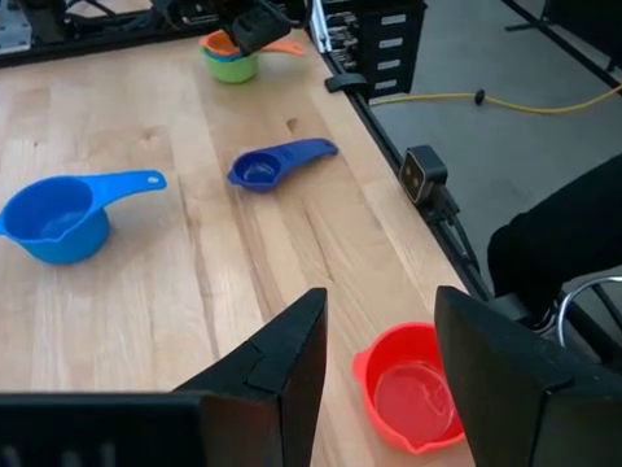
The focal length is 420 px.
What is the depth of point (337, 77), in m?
0.581
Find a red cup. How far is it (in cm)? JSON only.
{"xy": [397, 369], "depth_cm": 33.5}
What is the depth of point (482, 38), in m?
2.301
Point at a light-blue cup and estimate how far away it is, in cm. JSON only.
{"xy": [51, 219], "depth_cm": 40.9}
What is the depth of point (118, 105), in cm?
54.2
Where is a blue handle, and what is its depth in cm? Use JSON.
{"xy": [114, 186], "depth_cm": 39.6}
